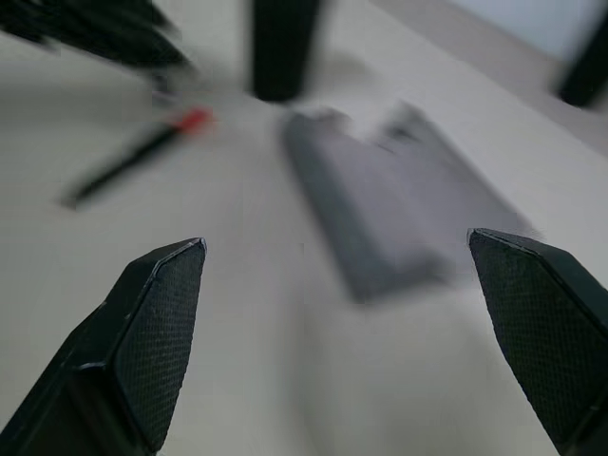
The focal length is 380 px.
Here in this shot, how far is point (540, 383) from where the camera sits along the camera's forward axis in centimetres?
7.1

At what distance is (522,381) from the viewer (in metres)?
0.077

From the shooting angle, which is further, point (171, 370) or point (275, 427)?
point (275, 427)

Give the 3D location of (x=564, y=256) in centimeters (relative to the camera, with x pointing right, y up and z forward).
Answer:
(5.2, -0.6, 7.2)

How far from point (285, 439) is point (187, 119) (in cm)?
24.4

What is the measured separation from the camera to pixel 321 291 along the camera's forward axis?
8.07 inches

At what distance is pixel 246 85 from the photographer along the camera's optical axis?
0.353 meters

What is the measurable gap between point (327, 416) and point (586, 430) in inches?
4.45

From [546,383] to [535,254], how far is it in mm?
24

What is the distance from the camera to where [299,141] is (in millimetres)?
256

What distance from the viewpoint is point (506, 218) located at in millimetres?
267

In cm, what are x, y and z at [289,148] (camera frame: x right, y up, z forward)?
(-0.7, 5.7, 26.9)

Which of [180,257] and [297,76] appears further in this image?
[297,76]

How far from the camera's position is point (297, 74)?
11.78 inches

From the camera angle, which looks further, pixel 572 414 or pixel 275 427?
pixel 275 427

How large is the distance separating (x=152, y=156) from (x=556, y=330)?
0.258 meters

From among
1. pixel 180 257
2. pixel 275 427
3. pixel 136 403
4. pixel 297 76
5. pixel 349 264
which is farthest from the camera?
pixel 297 76

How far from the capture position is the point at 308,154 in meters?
0.249

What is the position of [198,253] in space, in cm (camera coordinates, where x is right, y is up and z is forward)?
(-2.6, -0.7, 9.6)

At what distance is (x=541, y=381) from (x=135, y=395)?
74 mm

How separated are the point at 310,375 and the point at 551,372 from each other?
4.61 inches

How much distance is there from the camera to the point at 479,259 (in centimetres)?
9.8

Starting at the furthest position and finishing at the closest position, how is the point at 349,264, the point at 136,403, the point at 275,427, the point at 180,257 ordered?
the point at 349,264, the point at 275,427, the point at 180,257, the point at 136,403
